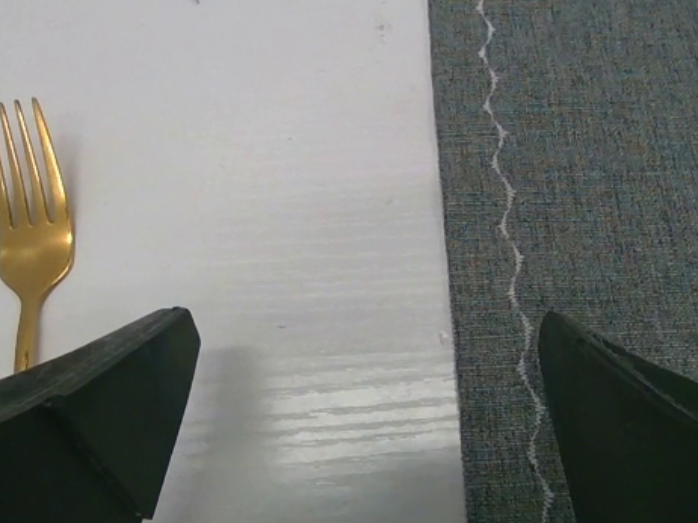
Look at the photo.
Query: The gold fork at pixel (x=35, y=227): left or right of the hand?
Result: The gold fork at pixel (x=35, y=227)? left.
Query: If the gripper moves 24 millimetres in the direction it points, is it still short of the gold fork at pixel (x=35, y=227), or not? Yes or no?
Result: Yes
